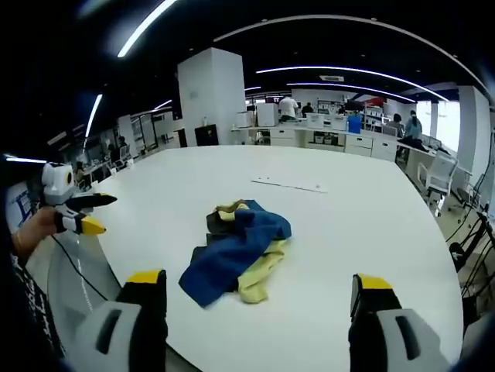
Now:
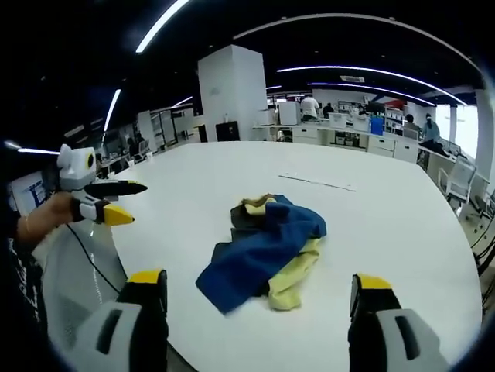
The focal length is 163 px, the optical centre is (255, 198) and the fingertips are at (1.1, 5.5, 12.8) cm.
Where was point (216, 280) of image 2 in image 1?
[196, 279]
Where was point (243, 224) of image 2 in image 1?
[217, 229]
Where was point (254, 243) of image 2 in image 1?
[226, 245]
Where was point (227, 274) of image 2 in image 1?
[204, 274]
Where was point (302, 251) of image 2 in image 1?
[267, 251]
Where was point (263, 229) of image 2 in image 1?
[233, 233]
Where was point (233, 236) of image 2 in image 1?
[208, 241]
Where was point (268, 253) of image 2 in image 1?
[238, 254]
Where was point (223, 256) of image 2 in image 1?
[200, 258]
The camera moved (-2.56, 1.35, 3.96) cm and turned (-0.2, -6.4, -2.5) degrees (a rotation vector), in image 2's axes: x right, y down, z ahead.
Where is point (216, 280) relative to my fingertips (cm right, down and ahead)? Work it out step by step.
Match in image 1: (196, 279)
Lens distortion: too large to triangulate
Depth ≈ 23.3 cm
Right of the camera ≈ -6.2 cm
Down from the camera ≈ 13.1 cm
From the fingertips = (right, down, depth) - fingertips = (-6.2, 13.1, 23.3) - (1.1, 5.5, 12.8) = (-7.3, 7.6, 10.5) cm
Between the fingers? no
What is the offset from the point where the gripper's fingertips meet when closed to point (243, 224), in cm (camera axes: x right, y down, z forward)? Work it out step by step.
Match in image 1: (217, 229)
Lens distortion: small
Corrected for the turn = (217, 229) rotated by (0.2, 6.4, 2.5) degrees = (235, 227)
Disparity in x = 235 - 243 = -8 px, too small to triangulate
Depth ≈ 35.5 cm
Right of the camera ≈ -2.8 cm
Down from the camera ≈ 5.8 cm
From the fingertips = (right, down, depth) - fingertips = (-2.8, 5.8, 35.5) - (1.1, 5.5, 12.8) = (-3.9, 0.3, 22.7) cm
Between the fingers? no
